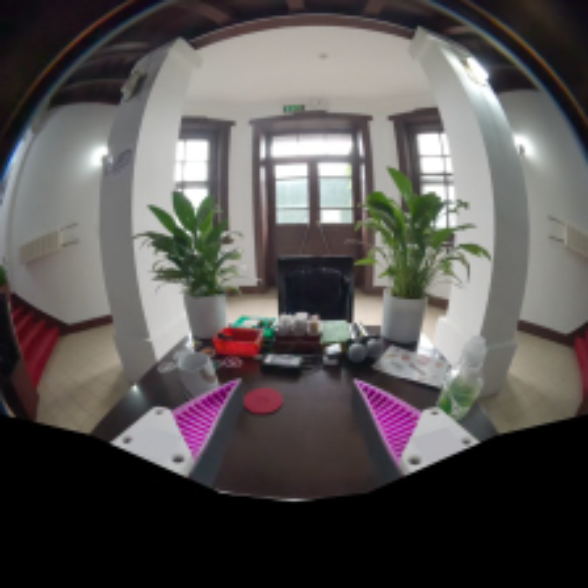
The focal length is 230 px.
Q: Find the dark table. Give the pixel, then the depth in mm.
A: <303, 452>, 336 millimetres
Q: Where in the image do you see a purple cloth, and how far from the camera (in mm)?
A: not in view
